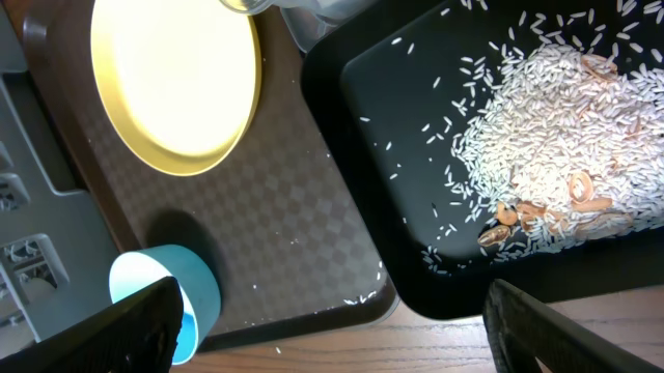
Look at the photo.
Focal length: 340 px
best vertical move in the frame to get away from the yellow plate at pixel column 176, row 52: down
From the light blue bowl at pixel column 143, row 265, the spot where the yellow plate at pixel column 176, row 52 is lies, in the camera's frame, 0.043 m right, 0.192 m up and 0.026 m back.
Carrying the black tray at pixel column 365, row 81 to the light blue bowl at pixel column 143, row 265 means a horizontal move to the left in the frame.
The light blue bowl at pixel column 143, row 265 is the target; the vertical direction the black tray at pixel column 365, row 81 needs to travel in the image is down.
